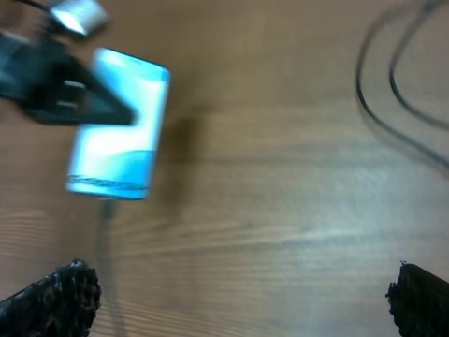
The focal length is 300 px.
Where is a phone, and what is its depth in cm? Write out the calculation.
Position in the image: (113, 158)
Edge pixels: (105, 196), (134, 57)
Apparent size = sqrt((134 - 105)^2 + (196 - 57)^2) = 142 px
Physical size: about 15.1 cm
Depth = focal length * physical size / apparent size = 300 * 15.1 / 142 = 31.9 cm
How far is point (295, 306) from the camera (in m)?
0.354
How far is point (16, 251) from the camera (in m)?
0.520
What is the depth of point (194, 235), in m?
0.418
